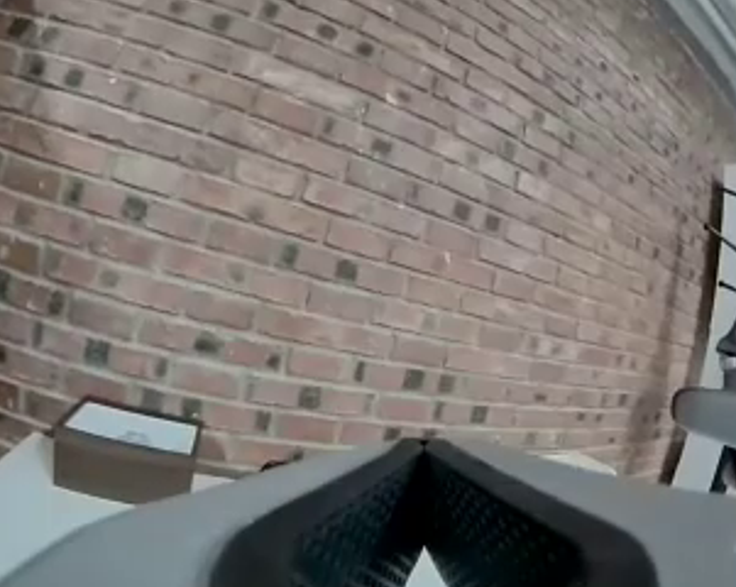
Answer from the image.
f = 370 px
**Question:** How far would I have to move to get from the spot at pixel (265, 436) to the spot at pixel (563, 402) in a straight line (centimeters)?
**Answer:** ~71.4cm

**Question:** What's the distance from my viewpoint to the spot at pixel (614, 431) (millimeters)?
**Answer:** ~946mm

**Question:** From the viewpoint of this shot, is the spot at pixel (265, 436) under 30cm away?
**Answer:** No

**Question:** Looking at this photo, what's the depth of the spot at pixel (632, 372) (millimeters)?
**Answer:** ~950mm

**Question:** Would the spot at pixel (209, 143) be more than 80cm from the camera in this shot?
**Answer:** No

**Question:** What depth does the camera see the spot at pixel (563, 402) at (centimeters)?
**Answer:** ~85.6cm

